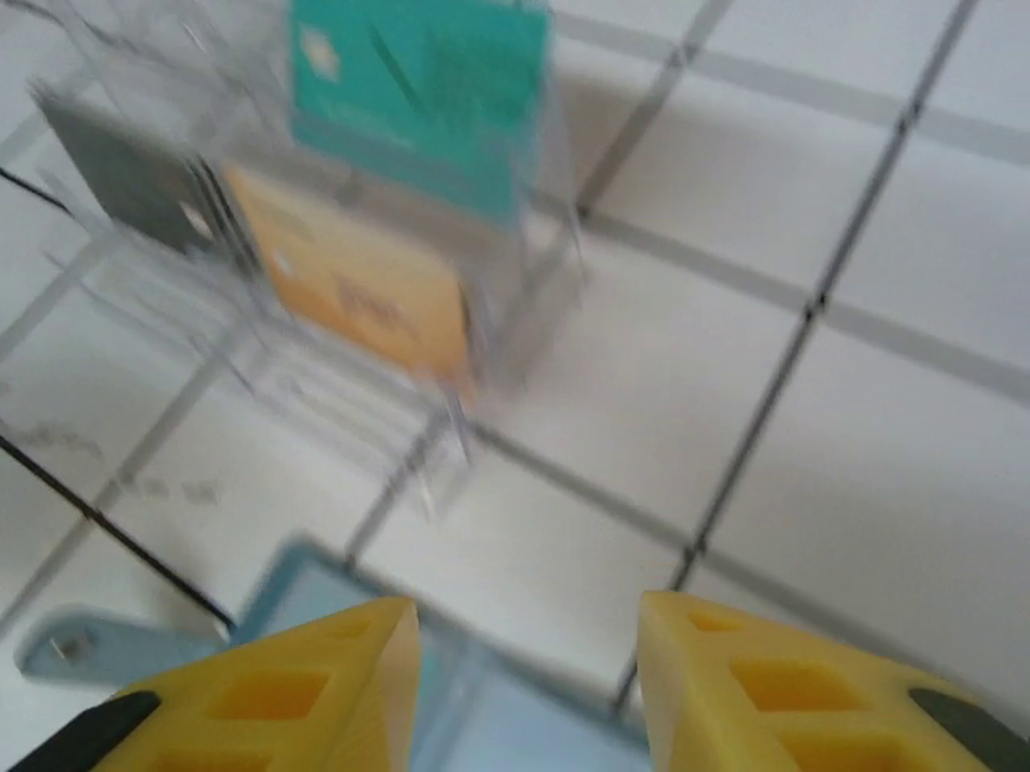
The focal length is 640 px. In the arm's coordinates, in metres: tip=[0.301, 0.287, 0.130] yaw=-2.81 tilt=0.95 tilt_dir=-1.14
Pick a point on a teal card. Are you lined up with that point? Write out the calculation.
Teal card: pixel (416, 89)
Spot straight below the gripper: (581, 675)
Offset right in the image ≈ -0.030 m
Offset up in the image ≈ 0.143 m
Image right, in the arm's axes = (cos(yaw), sin(yaw)) = (cos(-2.81), sin(-2.81)) = (-0.946, -0.326)
Image up, in the arm's axes = (-sin(yaw), cos(yaw)) = (0.326, -0.946)
Move = offset right × image right + offset up × image up = -0.030 × (-0.946, -0.326) + 0.143 × (0.326, -0.946) = (0.075, -0.125) m
Goal = tip + move = (0.301, 0.287) + (0.075, -0.125) = (0.376, 0.162) m
Distance to move = √(0.075² + (-0.125)²) = 0.146 m
Lined up (within 0.02 m)? 0.146 ≥ 0.02, so no
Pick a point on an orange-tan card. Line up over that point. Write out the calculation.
Orange-tan card: pixel (366, 282)
Spot straight below the gripper: (581, 675)
Offset right in the image ≈ -0.054 m
Offset up in the image ≈ 0.105 m
Image right, in the arm's axes = (cos(yaw), sin(yaw)) = (cos(-2.81), sin(-2.81)) = (-0.946, -0.326)
Image up, in the arm's axes = (-sin(yaw), cos(yaw)) = (0.326, -0.946)
Move = offset right × image right + offset up × image up = -0.054 × (-0.946, -0.326) + 0.105 × (0.326, -0.946) = (0.085, -0.082) m
Goal = tip + move = (0.301, 0.287) + (0.085, -0.082) = (0.386, 0.205) m
Distance to move = √(0.085² + (-0.082)²) = 0.118 m
Lined up to begin with (within 0.02 m)? 0.118 ≥ 0.02, so no
